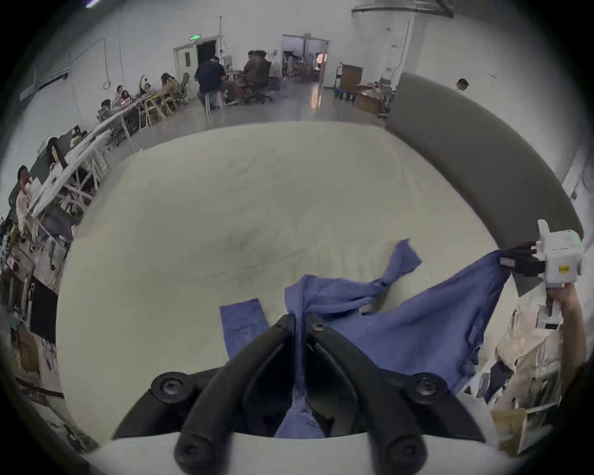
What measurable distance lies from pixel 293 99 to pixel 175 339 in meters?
4.90

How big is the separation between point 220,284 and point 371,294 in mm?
337

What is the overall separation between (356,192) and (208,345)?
0.61 meters

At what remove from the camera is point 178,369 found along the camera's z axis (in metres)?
0.24

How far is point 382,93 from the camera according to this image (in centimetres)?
283.3

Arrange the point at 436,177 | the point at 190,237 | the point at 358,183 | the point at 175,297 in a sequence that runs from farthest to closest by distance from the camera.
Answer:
the point at 436,177
the point at 358,183
the point at 190,237
the point at 175,297

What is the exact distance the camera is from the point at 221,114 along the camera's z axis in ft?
8.45

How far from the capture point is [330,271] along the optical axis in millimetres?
402

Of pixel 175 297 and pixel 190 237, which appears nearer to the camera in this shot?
pixel 175 297

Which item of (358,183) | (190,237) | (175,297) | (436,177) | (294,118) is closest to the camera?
(175,297)

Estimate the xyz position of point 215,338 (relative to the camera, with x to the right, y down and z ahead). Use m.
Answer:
(-0.166, 0.203, 0.296)

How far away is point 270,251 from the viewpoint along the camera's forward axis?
420mm

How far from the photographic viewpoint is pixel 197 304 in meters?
0.33

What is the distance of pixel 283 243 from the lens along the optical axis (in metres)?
0.44

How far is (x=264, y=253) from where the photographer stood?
0.42m

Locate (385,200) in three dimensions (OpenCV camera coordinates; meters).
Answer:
(0.313, -0.134, 0.567)

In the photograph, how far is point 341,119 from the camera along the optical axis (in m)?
2.75

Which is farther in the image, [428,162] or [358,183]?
[428,162]

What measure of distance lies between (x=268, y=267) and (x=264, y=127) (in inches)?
34.14

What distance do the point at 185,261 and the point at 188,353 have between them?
0.734 feet

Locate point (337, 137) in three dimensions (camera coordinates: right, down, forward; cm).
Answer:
(22.1, -55.3, 85.1)

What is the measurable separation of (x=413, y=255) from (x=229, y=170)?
68.6 centimetres
